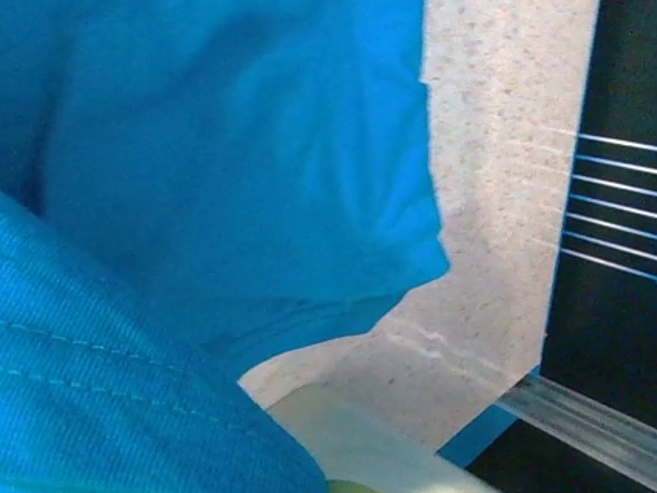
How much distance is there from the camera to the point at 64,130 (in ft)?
0.680

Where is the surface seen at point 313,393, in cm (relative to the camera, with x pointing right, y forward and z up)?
(-0.9, 34.9, -8.6)

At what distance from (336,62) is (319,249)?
0.297ft

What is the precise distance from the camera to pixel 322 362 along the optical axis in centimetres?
35.8

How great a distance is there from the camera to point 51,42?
19.8 centimetres

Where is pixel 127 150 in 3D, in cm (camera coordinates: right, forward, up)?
(-7.5, 22.7, 3.6)

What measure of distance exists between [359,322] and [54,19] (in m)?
0.222

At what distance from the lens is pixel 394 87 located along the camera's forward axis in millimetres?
313

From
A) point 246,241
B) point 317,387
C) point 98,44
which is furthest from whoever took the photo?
point 317,387

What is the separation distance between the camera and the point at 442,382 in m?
0.476

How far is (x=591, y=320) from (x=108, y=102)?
0.510 metres

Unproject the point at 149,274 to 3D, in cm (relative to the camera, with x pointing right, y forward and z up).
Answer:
(-7.4, 24.7, -1.2)

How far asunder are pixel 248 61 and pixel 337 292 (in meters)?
0.129

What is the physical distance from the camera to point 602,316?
575mm

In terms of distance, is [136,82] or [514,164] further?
[514,164]

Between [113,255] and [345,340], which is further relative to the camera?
[345,340]

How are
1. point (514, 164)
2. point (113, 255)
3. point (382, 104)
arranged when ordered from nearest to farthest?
point (113, 255)
point (382, 104)
point (514, 164)

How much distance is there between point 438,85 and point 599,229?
274mm

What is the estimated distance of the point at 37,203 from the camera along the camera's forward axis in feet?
0.683

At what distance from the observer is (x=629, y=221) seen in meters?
0.528

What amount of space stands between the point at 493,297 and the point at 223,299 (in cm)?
28.0

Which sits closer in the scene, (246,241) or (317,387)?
(246,241)

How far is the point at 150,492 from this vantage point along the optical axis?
68 millimetres
